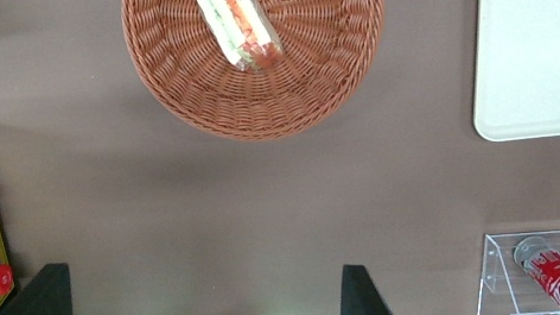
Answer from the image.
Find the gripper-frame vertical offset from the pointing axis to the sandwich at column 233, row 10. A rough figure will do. up 12 cm
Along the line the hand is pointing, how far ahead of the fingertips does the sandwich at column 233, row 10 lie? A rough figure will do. 33 cm
